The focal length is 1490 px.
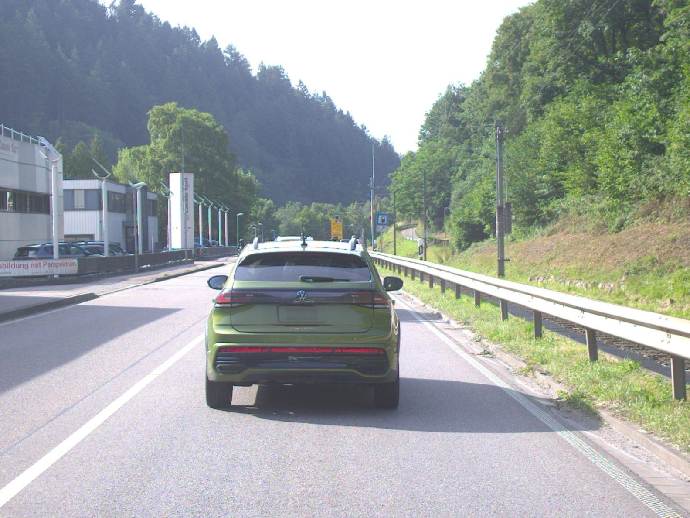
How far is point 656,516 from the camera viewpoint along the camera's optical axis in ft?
27.0

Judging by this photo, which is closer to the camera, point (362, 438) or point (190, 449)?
point (190, 449)

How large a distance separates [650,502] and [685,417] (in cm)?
283

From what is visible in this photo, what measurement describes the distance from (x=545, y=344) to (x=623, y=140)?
2007 inches

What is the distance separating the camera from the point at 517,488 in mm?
9115

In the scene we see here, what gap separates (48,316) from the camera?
2805 centimetres

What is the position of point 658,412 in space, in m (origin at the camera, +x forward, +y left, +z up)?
(11.77, -2.46, -1.20)

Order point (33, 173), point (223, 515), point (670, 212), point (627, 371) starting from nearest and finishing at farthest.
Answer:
1. point (223, 515)
2. point (627, 371)
3. point (670, 212)
4. point (33, 173)

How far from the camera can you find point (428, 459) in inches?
411

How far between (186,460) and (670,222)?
54.1m

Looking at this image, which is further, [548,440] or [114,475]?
[548,440]

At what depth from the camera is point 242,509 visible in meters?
8.36

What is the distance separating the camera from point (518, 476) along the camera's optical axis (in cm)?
967

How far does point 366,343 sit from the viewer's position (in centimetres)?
1223

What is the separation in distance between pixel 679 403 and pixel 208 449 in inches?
158

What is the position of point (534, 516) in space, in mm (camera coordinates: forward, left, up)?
(8252, -1045, -1411)

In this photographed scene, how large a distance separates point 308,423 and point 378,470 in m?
2.60

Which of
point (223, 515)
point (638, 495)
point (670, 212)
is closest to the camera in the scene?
point (223, 515)

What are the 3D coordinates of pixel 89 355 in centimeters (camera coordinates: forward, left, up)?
(1927, 331, -123)

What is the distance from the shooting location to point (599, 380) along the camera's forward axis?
14481 millimetres

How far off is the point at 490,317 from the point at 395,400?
14.4 meters

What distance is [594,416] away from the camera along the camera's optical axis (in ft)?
42.8

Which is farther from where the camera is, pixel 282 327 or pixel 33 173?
pixel 33 173
